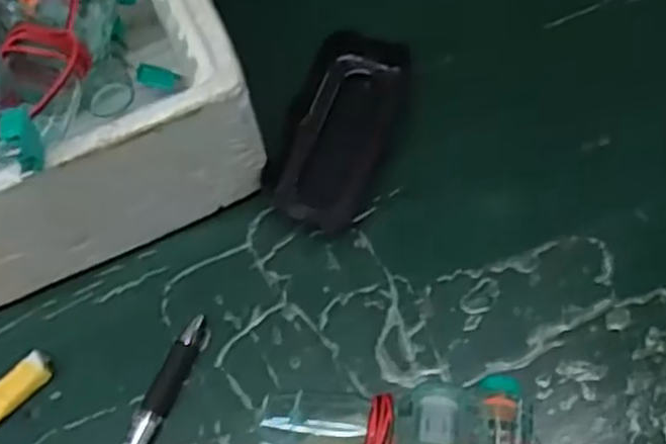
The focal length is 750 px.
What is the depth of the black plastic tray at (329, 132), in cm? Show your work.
Endpoints: (376, 38), (302, 222)
Actual size: about 10.7 cm
Apparent size = sqrt((376 - 302)^2 + (222 - 38)^2) = 198 px
Distance from the camera = focal length * actual size / apparent size = 750 * 10.7 / 198 = 40.5 cm
